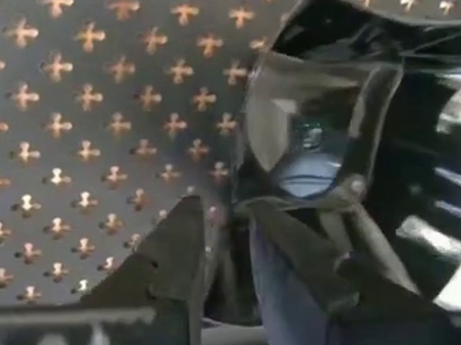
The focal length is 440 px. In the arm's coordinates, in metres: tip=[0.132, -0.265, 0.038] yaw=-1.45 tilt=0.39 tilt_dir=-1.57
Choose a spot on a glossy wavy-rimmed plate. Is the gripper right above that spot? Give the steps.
Glossy wavy-rimmed plate: pixel (393, 137)
Spot straight below the gripper: (188, 168)
Offset right in the picture ≈ 0.058 m
Offset up in the picture ≈ 0.008 m
Picture right, in the arm's axes = (cos(yaw), sin(yaw)) = (cos(-1.45), sin(-1.45)) = (0.121, -0.993)
Picture up, in the arm's axes = (-sin(yaw), cos(yaw)) = (0.993, 0.121)
Move = offset right × picture right + offset up × picture up = 0.058 × (0.121, -0.993) + 0.008 × (0.993, 0.121) = (0.015, -0.057) m
New position = tip + move = (0.132, -0.265) + (0.015, -0.057) = (0.147, -0.322) m
Distance to move = √(0.015² + (-0.057)²) = 0.059 m
Lined up (within 0.02 m)? 0.059 ≥ 0.02, so no
